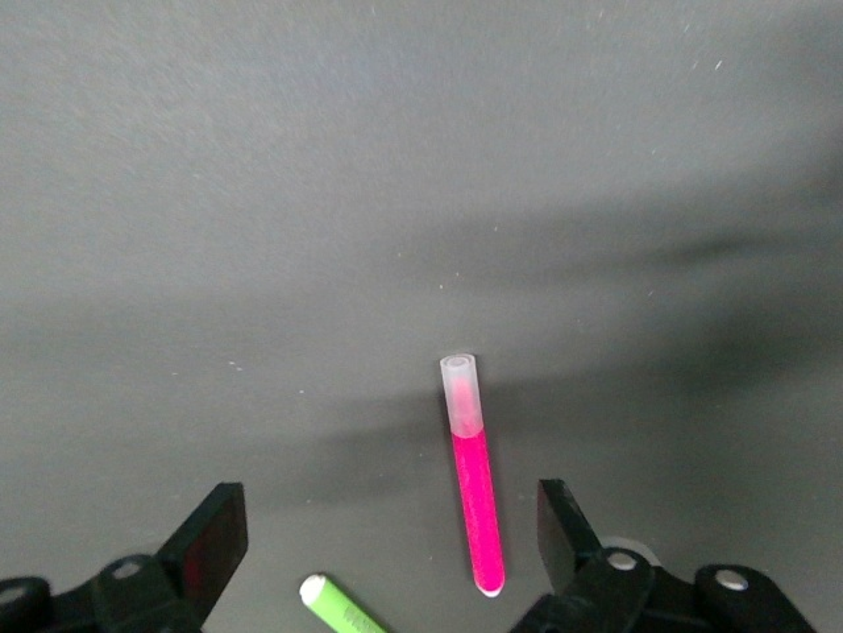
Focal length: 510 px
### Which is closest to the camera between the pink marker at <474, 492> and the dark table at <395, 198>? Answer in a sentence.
Between the pink marker at <474, 492> and the dark table at <395, 198>, the one more in the foreground is the dark table.

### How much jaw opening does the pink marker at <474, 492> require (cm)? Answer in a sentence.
Side to side, the width of the pink marker at <474, 492> is about 1.7cm.

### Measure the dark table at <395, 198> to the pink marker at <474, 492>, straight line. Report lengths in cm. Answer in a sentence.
The direct distance between the dark table at <395, 198> and the pink marker at <474, 492> works out to 14.3cm.

